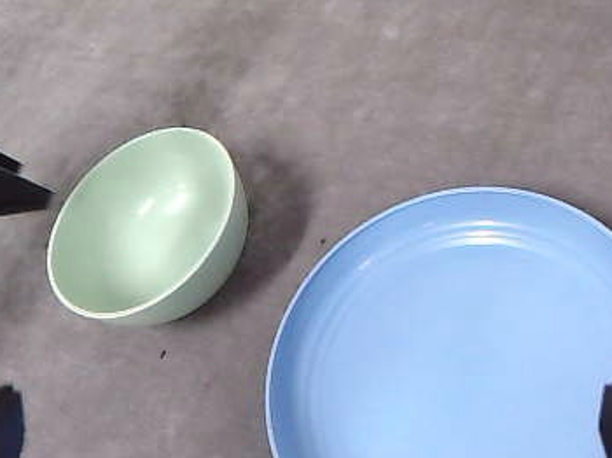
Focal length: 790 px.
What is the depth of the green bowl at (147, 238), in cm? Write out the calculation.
Real size ≈ 13.8 cm
Edge pixels: (51, 281), (242, 185)
Size in pixels = √((242 − 51)² + (281 − 185)²) = 214 px
Distance from the camera = focal length × real size / size in pixels = 790 × 13.8 / 214 = 50.9 cm
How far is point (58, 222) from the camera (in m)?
0.524
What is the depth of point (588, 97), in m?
0.455
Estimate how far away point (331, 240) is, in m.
0.480
